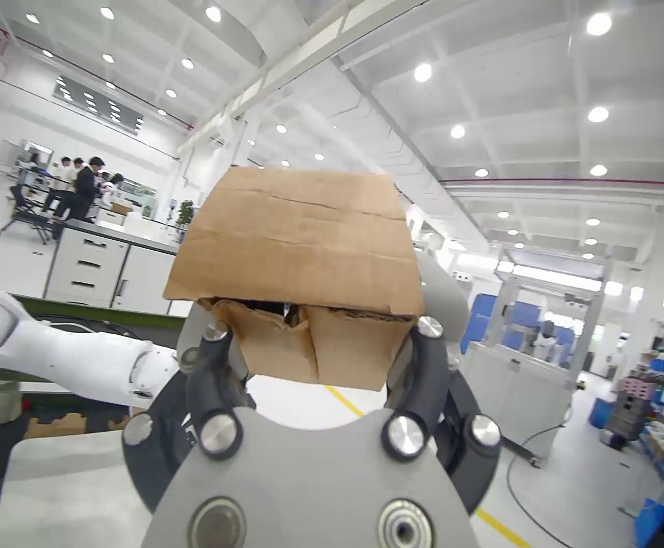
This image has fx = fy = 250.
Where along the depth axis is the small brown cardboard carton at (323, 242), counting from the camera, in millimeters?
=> It's roughly 87 mm from the lens.
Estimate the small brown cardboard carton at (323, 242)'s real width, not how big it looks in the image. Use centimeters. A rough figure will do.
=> Somewhere near 8 cm.
